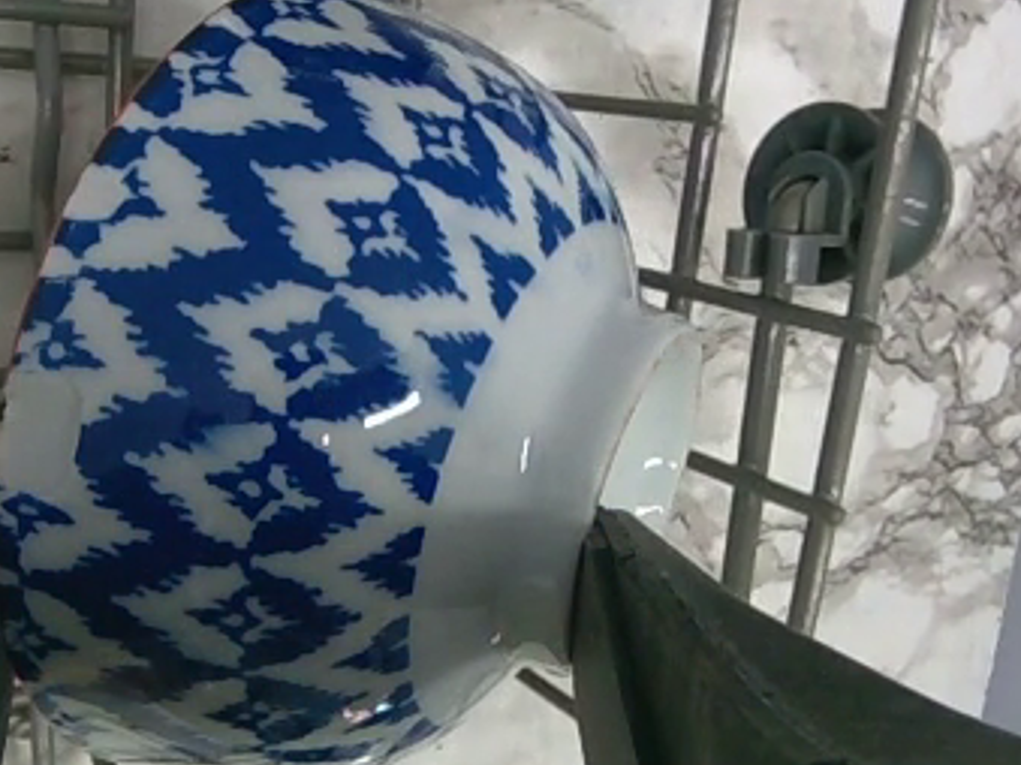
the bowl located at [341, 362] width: 70 mm.
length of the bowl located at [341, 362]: 100 mm.
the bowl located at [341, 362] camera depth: 119 mm.
